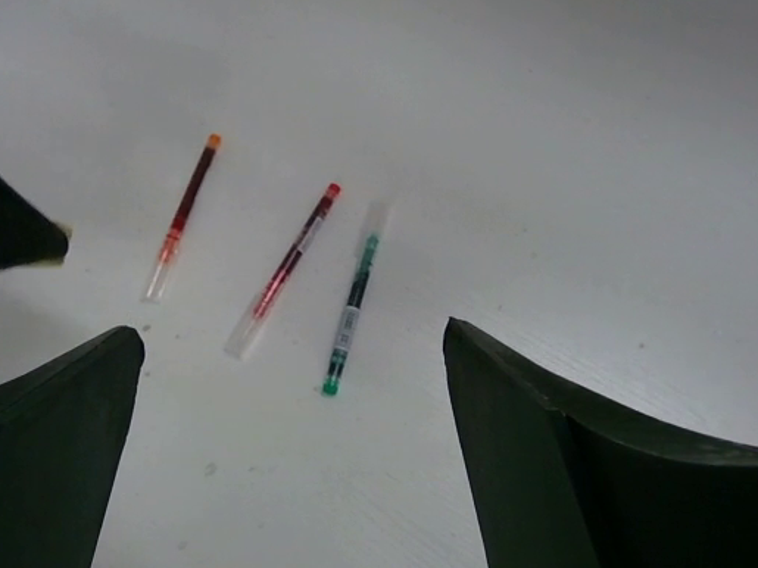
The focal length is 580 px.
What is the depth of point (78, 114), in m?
0.496
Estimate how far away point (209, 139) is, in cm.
46.1
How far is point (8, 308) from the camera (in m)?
0.431
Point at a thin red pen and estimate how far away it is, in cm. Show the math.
Position in the image: (169, 246)
Edge pixels: (150, 301), (214, 135)
Size in pixels = sqrt((214 - 150)^2 + (301 - 135)^2) = 178 px
Real size ≈ 14.1 cm
Depth = focal length * real size / size in pixels = 580 * 14.1 / 178 = 45.9 cm
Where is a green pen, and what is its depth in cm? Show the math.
Position in the image: (376, 221)
Edge pixels: (326, 395), (381, 202)
Size in pixels = sqrt((381 - 326)^2 + (395 - 202)^2) = 201 px
Real size ≈ 14.2 cm
Depth = focal length * real size / size in pixels = 580 * 14.2 / 201 = 41.0 cm
